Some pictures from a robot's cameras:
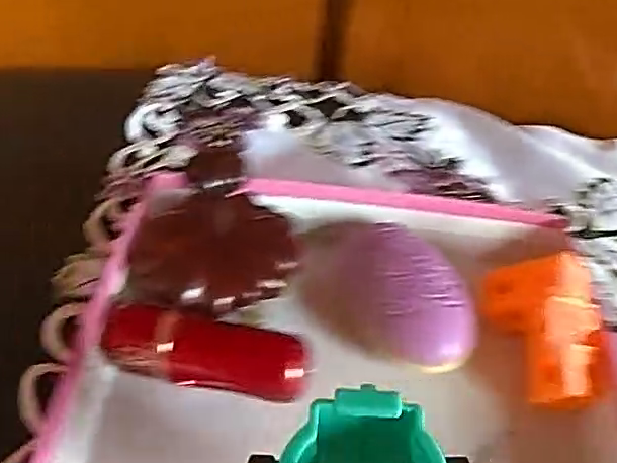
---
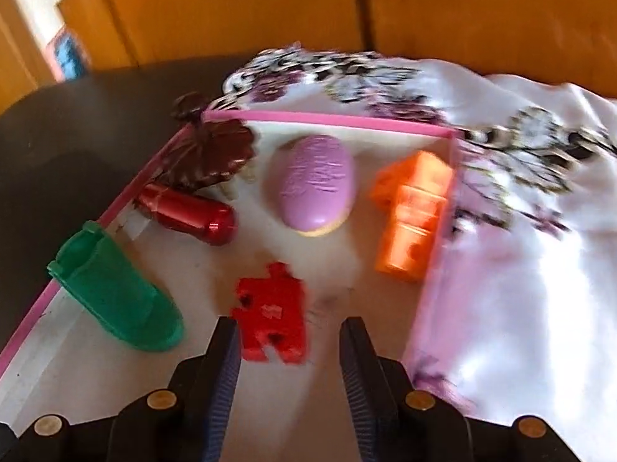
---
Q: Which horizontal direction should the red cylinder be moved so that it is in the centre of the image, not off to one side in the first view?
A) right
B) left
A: A
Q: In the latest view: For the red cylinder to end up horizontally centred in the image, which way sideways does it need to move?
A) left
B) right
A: B
